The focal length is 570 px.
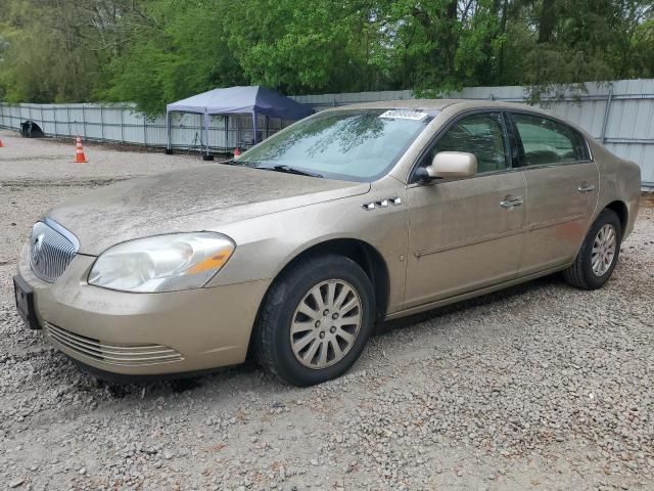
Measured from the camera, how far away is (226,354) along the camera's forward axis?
285cm

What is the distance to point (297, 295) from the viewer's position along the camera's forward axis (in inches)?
117

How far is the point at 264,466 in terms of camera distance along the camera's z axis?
251 cm

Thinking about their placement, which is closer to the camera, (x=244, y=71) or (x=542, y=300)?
(x=542, y=300)

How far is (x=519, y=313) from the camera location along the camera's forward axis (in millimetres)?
4430

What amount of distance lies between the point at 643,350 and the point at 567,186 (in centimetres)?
134

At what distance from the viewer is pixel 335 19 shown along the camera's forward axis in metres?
16.0

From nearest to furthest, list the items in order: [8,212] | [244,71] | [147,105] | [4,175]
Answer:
[8,212] → [4,175] → [244,71] → [147,105]

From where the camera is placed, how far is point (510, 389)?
3.23 meters

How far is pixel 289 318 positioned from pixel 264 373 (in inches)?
19.1

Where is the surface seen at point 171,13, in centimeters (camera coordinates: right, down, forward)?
(-680, -1009, 2497)

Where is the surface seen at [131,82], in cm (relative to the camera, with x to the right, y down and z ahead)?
(-905, -754, 2648)

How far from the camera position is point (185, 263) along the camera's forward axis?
2.67 meters

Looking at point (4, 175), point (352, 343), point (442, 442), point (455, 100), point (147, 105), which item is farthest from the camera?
point (147, 105)

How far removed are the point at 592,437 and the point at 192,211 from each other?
2284mm

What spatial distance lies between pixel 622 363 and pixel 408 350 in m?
1.34

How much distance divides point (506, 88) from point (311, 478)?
13204 mm

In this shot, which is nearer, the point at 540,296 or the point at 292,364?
the point at 292,364

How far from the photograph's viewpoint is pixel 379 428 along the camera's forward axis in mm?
2816

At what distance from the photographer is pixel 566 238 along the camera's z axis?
4547 mm

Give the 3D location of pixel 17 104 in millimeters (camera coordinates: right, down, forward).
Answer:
(-22811, -10369, 42250)

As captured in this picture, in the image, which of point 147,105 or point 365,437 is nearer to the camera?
point 365,437

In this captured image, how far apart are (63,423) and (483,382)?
2.25 metres
